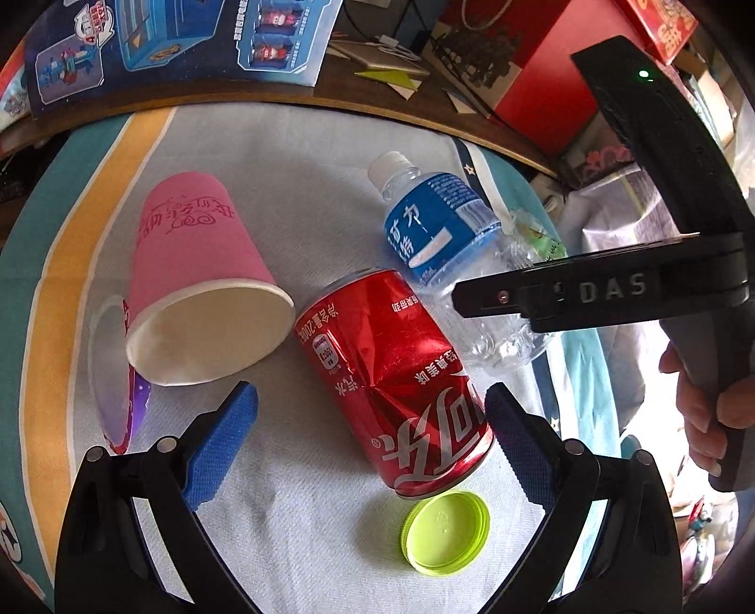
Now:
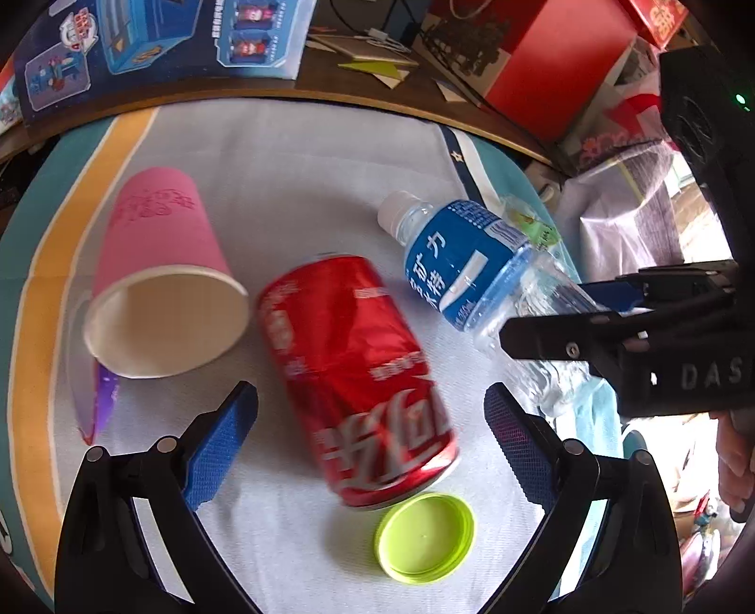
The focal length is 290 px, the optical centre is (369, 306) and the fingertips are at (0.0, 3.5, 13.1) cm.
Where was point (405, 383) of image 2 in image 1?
[445, 382]
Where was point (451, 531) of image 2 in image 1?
[469, 525]
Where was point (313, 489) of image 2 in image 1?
[349, 488]
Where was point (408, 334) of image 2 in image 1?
[441, 337]
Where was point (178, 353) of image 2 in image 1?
[218, 360]
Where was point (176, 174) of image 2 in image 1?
[211, 181]
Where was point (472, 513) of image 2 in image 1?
[487, 508]
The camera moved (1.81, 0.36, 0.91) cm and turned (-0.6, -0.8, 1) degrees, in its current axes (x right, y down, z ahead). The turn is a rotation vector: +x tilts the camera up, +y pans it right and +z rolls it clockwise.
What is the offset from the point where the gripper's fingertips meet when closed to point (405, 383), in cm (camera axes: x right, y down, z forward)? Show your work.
Same point in image 1: (445, 382)
Lens distortion: small
With the camera's turn undone = (445, 382) rotated by (0.6, 0.8, -1) degrees = (450, 378)
Parallax in x = 450 - 405 = 45 px
Pixels from centre = 450 - 369 = 81 px
Depth = (focal length * move right - pixels from centre * move ahead) / parallax = (290 * 1.81 - 81 * 0.91) / 45 = (524.9 - 73.71) / 45 = 451.19 / 45 = 10.0 cm
Right of the camera = (x - centre x) * depth / focal length = (405 - 369) * 10.0 / 290 = 1.2 cm
Down from the camera = (y - centre y) * depth / focal length = (383 - 306) * 10.0 / 290 = 2.7 cm
Offset = (right, down, depth) - fingertips = (1.2, 2.7, 10.0) - (0.0, 3.5, 13.1) = (1.2, -0.8, -3.1) cm
Between the fingers? maybe
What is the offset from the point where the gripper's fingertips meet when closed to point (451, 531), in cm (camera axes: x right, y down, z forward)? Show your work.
Same point in image 1: (469, 525)
Lens distortion: too large to triangulate
Estimated depth: about 12.1 cm
Right of the camera: about 4.6 cm
Down from the camera: about 12.5 cm
Offset = (right, down, depth) - fingertips = (4.6, 12.5, 12.1) - (0.0, 3.5, 13.1) = (4.6, 9.0, -1.0) cm
Between the fingers? no
